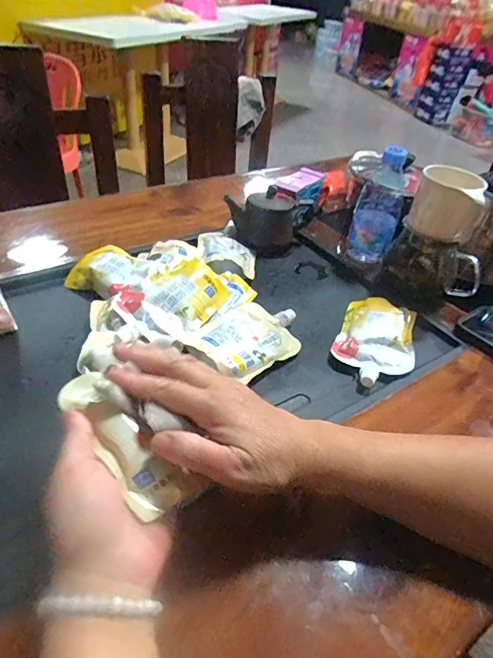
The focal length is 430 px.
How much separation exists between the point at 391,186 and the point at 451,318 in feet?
0.73

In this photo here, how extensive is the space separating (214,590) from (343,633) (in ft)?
0.30

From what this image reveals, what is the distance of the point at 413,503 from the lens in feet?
1.00

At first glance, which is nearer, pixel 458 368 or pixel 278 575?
pixel 278 575

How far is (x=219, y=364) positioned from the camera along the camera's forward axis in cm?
43.9

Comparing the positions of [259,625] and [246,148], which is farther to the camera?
[246,148]

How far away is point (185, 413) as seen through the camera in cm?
29.3

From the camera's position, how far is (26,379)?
0.45m

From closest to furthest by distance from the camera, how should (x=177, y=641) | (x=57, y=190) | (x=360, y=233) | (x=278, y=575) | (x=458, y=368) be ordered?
(x=177, y=641), (x=278, y=575), (x=458, y=368), (x=360, y=233), (x=57, y=190)

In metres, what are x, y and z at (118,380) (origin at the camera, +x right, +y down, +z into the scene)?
(-0.093, 0.038, 0.315)

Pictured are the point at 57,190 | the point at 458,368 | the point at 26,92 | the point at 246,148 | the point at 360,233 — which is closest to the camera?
the point at 458,368

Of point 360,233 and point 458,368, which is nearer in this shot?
point 458,368

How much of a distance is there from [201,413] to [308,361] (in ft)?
0.78

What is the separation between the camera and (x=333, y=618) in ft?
0.95

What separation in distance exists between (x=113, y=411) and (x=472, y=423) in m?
0.35

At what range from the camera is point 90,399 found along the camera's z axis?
0.31m

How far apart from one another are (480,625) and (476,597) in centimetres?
1.7

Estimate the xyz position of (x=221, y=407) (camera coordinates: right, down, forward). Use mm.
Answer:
(-17, 54, 293)

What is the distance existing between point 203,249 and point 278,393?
268 mm

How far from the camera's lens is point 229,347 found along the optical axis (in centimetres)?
45.9

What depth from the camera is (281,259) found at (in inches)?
26.31

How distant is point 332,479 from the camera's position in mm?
298

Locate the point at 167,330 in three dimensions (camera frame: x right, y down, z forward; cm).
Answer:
(-8.7, 0.2, 47.2)
